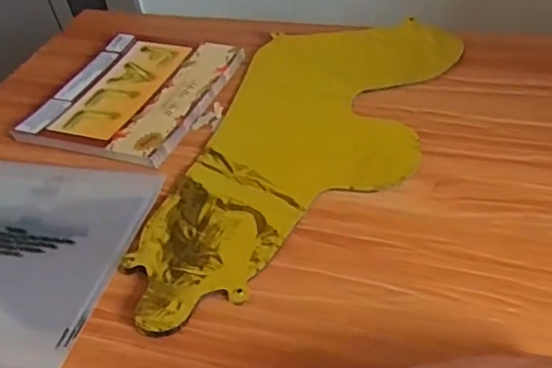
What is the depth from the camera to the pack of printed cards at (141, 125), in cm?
59.1
